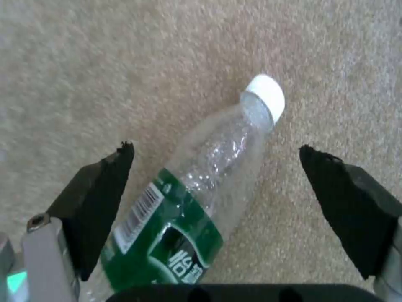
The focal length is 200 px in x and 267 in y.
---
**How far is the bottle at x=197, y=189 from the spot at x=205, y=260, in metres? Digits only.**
0.031

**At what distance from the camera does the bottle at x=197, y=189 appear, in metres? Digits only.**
0.126

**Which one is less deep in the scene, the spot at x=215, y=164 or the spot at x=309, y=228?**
spot at x=215, y=164

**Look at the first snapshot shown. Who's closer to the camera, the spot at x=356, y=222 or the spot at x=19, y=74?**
spot at x=356, y=222

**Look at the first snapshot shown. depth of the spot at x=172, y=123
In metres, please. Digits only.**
0.179

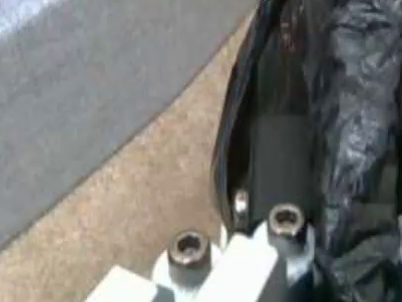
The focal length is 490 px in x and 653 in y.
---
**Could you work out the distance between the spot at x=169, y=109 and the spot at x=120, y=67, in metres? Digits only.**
0.099

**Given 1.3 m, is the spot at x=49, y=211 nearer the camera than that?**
Yep.

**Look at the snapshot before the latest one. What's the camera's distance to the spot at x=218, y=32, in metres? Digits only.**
0.192

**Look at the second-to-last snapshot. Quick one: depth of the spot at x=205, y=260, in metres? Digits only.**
0.119

